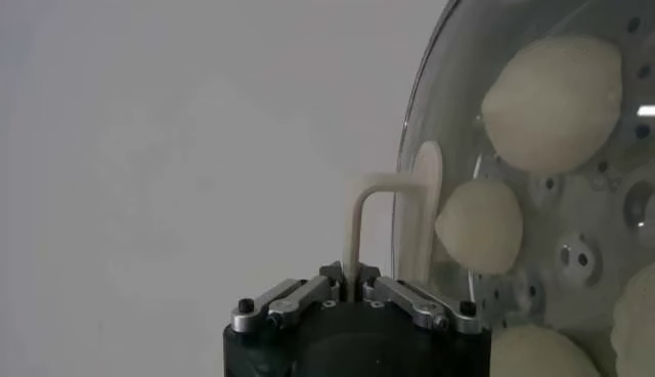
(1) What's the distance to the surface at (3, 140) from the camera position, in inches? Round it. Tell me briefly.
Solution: From where the picture was taken, the surface at (3, 140) is about 18 in away.
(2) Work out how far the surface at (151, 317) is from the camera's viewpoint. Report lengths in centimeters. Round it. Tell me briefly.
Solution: The surface at (151, 317) sits 50 cm from the camera.
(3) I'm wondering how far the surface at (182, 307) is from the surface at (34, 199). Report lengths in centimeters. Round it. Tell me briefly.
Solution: Measured point to point, the surface at (34, 199) and the surface at (182, 307) are 25 cm apart.
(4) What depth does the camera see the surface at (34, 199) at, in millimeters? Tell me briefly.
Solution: In camera coordinates, the surface at (34, 199) has a depth of 462 mm.
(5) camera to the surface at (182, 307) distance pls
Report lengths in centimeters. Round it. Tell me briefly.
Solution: The distance from the camera to the surface at (182, 307) is 50 cm.
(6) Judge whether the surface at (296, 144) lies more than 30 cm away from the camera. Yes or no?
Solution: Yes.
